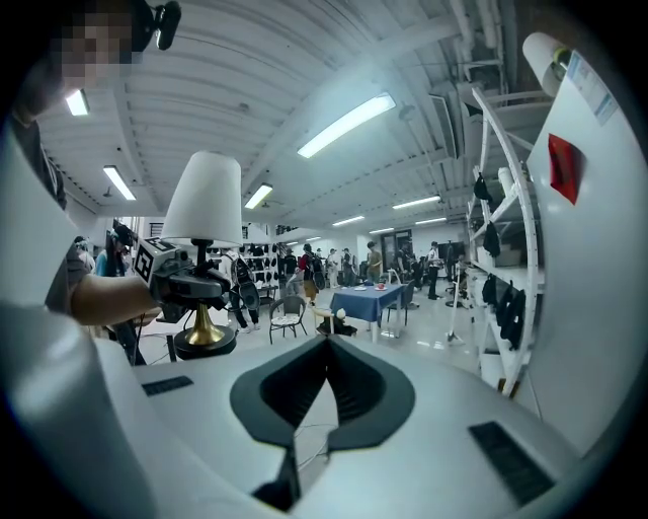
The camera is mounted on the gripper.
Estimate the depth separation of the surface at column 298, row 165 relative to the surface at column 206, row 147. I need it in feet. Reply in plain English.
The gap is 2.9 feet.
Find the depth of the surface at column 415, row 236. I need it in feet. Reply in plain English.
The surface at column 415, row 236 sits about 13.9 feet away.
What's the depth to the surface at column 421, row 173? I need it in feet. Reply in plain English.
The camera is 8.9 feet from the surface at column 421, row 173.
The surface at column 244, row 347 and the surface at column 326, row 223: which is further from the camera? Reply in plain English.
The surface at column 326, row 223 lies farther out.
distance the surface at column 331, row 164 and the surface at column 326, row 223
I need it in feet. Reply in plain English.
I'd say 6.2 feet.
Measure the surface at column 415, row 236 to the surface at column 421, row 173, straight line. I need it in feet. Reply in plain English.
It comes to 6.5 feet.
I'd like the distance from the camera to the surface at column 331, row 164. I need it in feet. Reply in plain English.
Estimated at 8.3 feet.
